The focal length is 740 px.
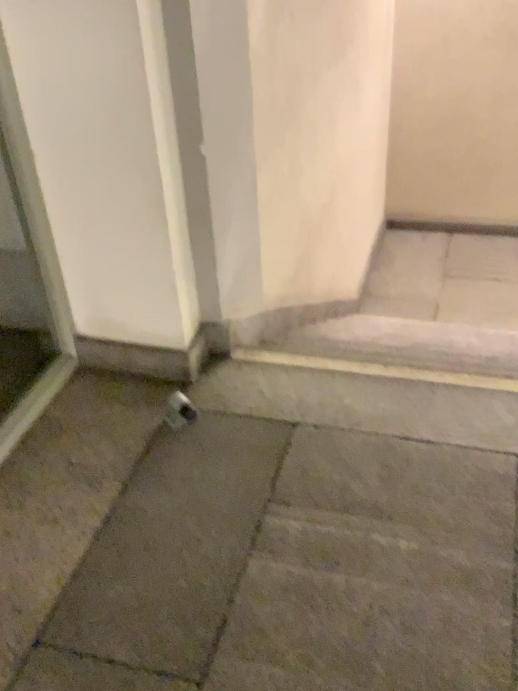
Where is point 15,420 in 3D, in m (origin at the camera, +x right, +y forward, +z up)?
(-0.68, 2.06, -0.21)

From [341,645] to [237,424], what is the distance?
0.73m

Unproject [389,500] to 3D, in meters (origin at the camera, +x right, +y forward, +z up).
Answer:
(0.31, 1.77, -0.37)

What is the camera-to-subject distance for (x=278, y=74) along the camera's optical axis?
113 inches

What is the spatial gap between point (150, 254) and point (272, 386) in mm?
520

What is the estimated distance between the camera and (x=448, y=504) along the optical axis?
1741 mm

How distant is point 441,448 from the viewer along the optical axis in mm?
1900

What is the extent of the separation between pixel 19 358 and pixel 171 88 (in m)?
1.04

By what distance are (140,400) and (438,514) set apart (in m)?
0.90

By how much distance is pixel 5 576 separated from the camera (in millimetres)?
1638

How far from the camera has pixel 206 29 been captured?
1.88m

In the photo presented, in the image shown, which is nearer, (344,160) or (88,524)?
(88,524)

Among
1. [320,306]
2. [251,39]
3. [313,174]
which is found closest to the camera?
[251,39]

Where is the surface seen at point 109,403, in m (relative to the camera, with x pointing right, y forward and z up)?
(-0.43, 2.14, -0.17)

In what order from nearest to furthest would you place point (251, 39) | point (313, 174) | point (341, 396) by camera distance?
point (341, 396) → point (251, 39) → point (313, 174)

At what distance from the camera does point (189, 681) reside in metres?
1.40

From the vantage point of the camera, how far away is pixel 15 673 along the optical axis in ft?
4.73

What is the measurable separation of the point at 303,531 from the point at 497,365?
1209 millimetres

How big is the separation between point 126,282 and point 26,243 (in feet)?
1.09

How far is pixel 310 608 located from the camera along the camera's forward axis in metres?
1.52

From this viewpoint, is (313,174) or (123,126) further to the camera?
(313,174)

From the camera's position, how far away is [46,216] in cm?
199

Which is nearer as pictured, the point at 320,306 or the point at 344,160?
the point at 320,306
